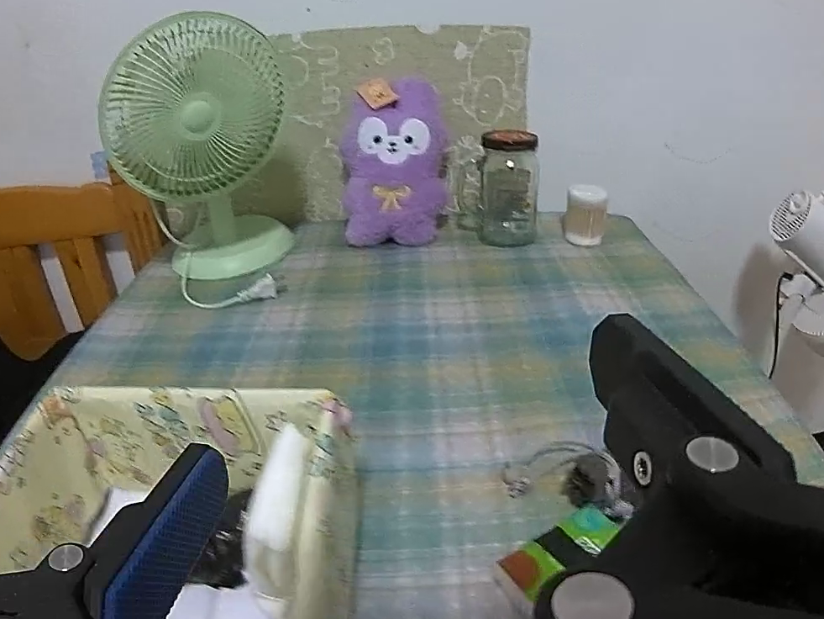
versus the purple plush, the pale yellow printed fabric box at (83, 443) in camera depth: closer
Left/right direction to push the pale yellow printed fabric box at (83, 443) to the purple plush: right.
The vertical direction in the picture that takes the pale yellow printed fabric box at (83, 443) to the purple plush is up.
